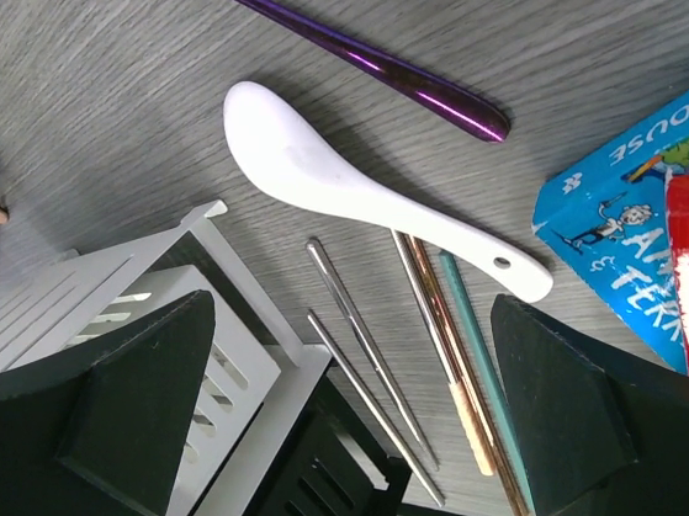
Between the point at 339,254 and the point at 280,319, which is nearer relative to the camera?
the point at 339,254

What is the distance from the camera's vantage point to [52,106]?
239 millimetres

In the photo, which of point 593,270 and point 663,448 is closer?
point 663,448

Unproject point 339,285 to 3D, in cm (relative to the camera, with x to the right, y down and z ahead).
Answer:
(-0.2, 1.2, 22.7)

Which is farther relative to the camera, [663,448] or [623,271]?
[623,271]

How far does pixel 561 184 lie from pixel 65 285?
0.767 feet

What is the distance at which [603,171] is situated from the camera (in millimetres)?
122

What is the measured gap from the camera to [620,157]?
0.119m

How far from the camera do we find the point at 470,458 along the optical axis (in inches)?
11.09

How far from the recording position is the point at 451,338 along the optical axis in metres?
0.215

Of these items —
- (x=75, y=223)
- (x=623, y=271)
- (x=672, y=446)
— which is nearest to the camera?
(x=672, y=446)

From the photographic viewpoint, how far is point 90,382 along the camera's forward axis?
0.276 ft

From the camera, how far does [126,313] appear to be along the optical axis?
21.4 centimetres

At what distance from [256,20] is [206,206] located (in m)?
0.096

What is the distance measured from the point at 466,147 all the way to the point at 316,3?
0.064 metres

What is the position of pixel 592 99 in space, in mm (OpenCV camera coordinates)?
(67, -43, 127)

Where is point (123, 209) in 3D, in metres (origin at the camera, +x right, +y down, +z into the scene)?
(-0.123, -0.027, 0.272)

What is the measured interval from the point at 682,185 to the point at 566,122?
0.132 ft

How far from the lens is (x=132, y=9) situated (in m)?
0.177

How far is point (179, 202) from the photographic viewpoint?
9.60 inches

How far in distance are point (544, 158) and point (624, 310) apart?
0.167ft

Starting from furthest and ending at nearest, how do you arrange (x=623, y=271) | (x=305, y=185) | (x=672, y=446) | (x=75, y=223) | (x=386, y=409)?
(x=75, y=223), (x=386, y=409), (x=305, y=185), (x=623, y=271), (x=672, y=446)

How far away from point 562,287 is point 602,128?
0.063 m
